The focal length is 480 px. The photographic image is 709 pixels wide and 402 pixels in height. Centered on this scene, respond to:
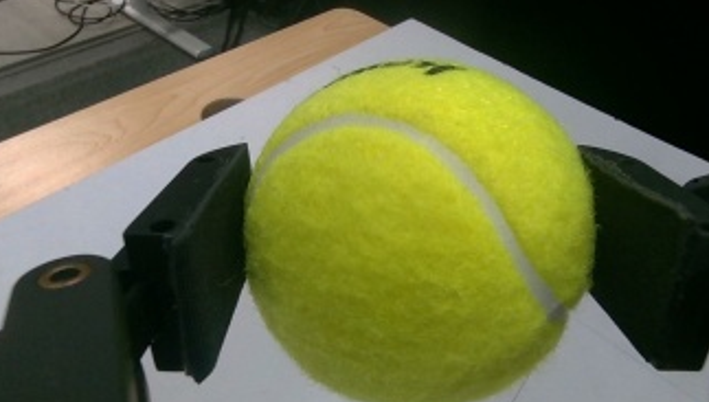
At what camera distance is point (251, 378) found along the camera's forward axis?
24.2 cm

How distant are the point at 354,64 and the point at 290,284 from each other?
408 millimetres

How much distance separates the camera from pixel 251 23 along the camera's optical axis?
6.351 ft

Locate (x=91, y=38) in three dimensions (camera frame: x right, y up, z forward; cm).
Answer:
(-92.2, 56.9, 173.6)

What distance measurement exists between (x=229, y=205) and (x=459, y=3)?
123.6 cm

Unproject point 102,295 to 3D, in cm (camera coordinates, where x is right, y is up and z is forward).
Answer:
(-3.6, -1.4, 7.0)

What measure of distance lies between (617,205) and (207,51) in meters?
1.751

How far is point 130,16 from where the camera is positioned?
1.840 metres

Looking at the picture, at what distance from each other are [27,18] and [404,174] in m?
2.166

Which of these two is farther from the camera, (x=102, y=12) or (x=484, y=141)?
(x=102, y=12)

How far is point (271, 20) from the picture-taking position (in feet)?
6.163

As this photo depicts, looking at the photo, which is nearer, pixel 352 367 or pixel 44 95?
pixel 352 367

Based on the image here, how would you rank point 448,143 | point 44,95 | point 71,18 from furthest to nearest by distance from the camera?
point 71,18 → point 44,95 → point 448,143

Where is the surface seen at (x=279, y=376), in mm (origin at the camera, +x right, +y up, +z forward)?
(-38, -91, 244)

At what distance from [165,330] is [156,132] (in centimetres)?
36.0

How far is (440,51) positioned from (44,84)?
4.827 feet

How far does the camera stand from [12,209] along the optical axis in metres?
0.337

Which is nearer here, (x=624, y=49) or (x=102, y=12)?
(x=624, y=49)

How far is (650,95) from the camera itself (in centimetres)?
83.2

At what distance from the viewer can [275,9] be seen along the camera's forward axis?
1794 mm

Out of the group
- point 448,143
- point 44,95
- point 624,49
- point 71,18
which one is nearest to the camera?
point 448,143

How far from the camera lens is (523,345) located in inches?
3.27

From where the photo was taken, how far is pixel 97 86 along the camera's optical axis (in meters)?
1.545
